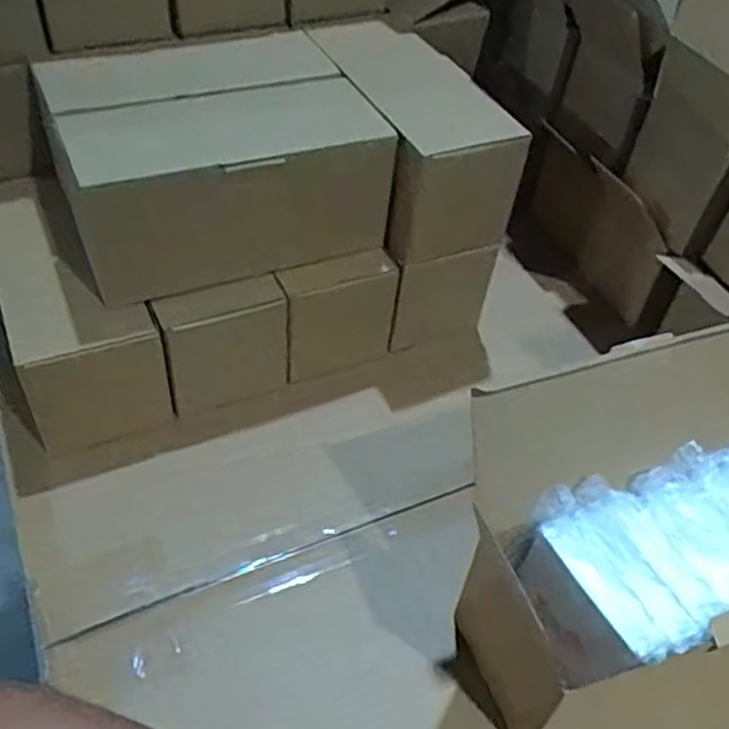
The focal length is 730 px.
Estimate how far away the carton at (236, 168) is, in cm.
55.5
